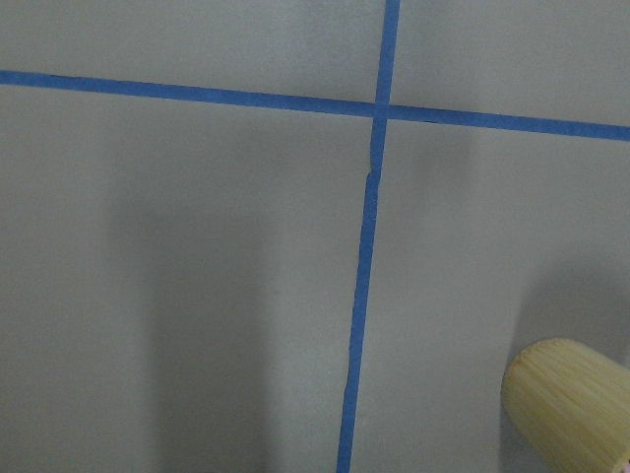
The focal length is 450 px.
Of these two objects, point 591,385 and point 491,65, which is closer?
point 591,385

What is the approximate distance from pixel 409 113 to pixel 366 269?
117 mm

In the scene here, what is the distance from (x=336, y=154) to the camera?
0.329 m

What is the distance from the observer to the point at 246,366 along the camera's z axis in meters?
0.341

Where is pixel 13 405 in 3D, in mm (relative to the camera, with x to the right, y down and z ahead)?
(-231, 130, 345)

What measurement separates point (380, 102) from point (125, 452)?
324 millimetres

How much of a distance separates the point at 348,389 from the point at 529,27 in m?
0.293

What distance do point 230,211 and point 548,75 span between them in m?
0.248

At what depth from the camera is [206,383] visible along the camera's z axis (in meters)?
0.342

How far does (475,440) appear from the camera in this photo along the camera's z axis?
0.344 metres

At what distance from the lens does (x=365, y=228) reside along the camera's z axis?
333mm

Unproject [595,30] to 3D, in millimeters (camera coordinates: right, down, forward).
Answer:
(198, -145, 322)

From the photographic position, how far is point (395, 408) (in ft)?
1.124

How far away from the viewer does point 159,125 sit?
1.079ft

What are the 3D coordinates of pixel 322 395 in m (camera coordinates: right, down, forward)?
(0.005, 0.121, 0.342)

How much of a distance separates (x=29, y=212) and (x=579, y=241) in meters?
0.404

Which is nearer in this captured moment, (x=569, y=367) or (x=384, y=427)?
(x=569, y=367)

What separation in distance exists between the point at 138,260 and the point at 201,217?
0.187ft

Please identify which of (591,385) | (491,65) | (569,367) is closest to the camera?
(591,385)

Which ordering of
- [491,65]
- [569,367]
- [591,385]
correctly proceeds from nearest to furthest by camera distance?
1. [591,385]
2. [569,367]
3. [491,65]

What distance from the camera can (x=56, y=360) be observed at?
342 millimetres

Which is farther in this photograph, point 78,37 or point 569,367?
point 78,37

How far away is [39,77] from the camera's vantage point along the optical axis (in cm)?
32.7
